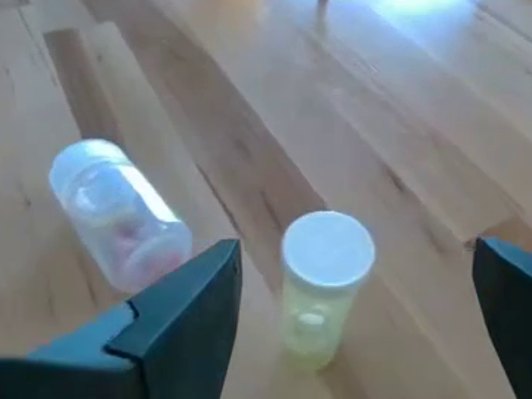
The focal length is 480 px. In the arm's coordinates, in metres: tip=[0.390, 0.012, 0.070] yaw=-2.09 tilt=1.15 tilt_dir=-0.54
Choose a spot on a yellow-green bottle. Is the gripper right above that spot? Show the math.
Yellow-green bottle: pixel (322, 284)
Going straight down, the gripper lands at: (333, 395)
Error right in the picture ≈ -0.009 m
Error up in the picture ≈ 0.005 m
Picture right, in the arm's axes = (cos(yaw), sin(yaw)) = (cos(-2.09), sin(-2.09)) = (-0.496, -0.868)
Picture up, in the arm's axes = (-sin(yaw), cos(yaw)) = (0.868, -0.496)
Move = error right × picture right + error up × picture up = -0.009 × (-0.496, -0.868) + 0.005 × (0.868, -0.496) = (0.009, 0.005) m
Target = tip + move = (0.390, 0.012) + (0.009, 0.005) = (0.399, 0.017) m
Length of the move = √(0.009² + 0.005²) = 0.010 m
Lined up (within 0.02 m)? 0.010 < 0.02, so yes
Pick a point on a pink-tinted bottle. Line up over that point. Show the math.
Pink-tinted bottle: pixel (118, 216)
Going straight down, the gripper lands at: (333, 395)
Error right in the picture ≈ -0.082 m
Error up in the picture ≈ 0.050 m
Picture right, in the arm's axes = (cos(yaw), sin(yaw)) = (cos(-2.09), sin(-2.09)) = (-0.496, -0.868)
Picture up, in the arm's axes = (-sin(yaw), cos(yaw)) = (0.868, -0.496)
Move = error right × picture right + error up × picture up = -0.082 × (-0.496, -0.868) + 0.050 × (0.868, -0.496) = (0.084, 0.046) m
Target = tip + move = (0.390, 0.012) + (0.084, 0.046) = (0.474, 0.058) m
Length of the move = √(0.084² + 0.046²) = 0.096 m
Lined up before the move (within 0.02 m)? 0.096 ≥ 0.02, so no
